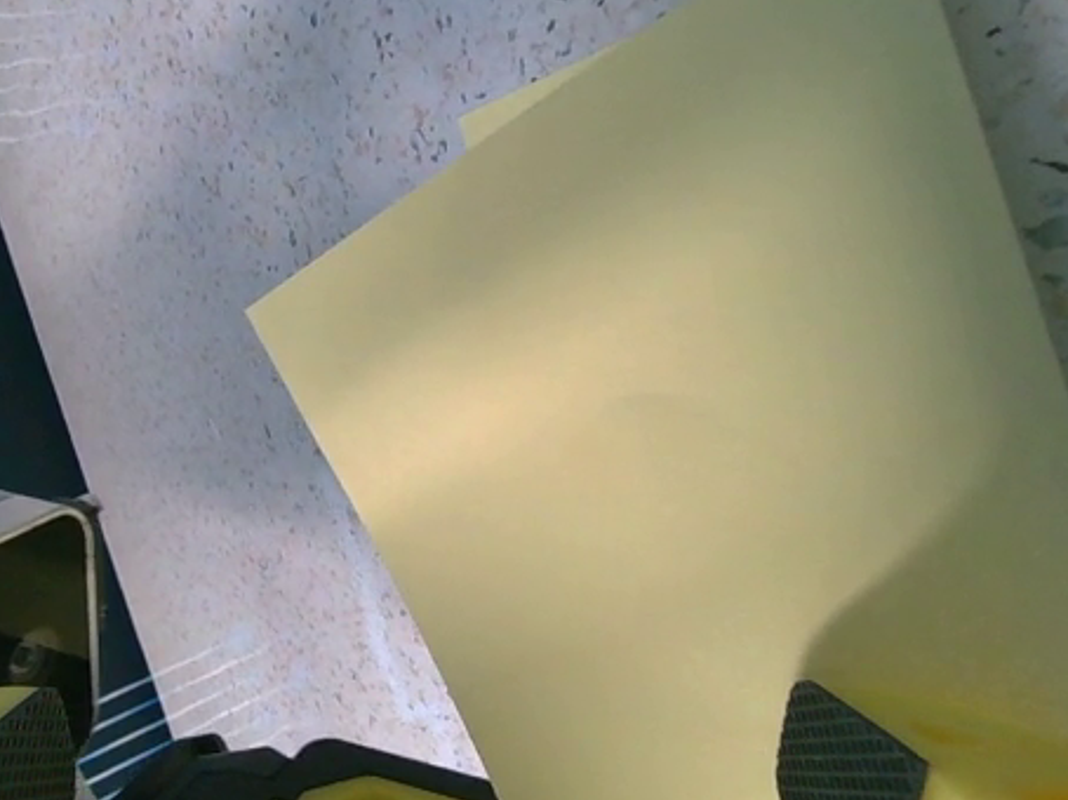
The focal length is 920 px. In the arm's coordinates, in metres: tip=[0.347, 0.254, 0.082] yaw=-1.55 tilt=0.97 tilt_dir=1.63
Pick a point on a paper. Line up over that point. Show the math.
Paper: at (683, 403)
Where the gripper would land: (559, 659)
Offset right in the picture ≈ 0.001 m
Offset up in the picture ≈ 0.028 m
Picture right, in the arm's axes = (cos(yaw), sin(yaw)) = (cos(-1.55), sin(-1.55)) = (0.021, -1.000)
Picture up, in the arm's axes = (-sin(yaw), cos(yaw)) = (1.000, 0.021)
Move = offset right × picture right + offset up × picture up = 0.001 × (0.021, -1.000) + 0.028 × (1.000, 0.021) = (0.028, 0.000) m
Target = tip + move = (0.347, 0.254) + (0.028, 0.000) = (0.375, 0.254) m
Length of the move = √(0.028² + 0.000²) = 0.028 m
Already lined up (within 0.02 m)? 0.028 ≥ 0.02, so no
